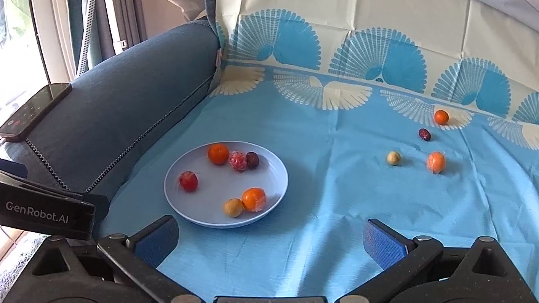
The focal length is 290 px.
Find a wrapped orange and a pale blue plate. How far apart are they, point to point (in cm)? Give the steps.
Wrapped orange: at (436, 162), depth ~ 47.3 cm
Pale blue plate: at (182, 202), depth ~ 42.5 cm
Offset in the image plane ~ 45.2 cm
Depth offset = 47.3 - 42.5 = 4.8 cm
Distance = sqrt(offset in the image plane**2 + depth offset**2) = sqrt(45.2**2 + 4.8**2) = 45.5 cm
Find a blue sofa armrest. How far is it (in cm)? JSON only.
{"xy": [129, 96], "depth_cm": 47.7}
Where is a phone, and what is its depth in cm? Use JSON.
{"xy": [34, 111], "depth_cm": 33.9}
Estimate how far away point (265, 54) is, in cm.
76.5
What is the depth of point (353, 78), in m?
0.742
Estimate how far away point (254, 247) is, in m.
0.372
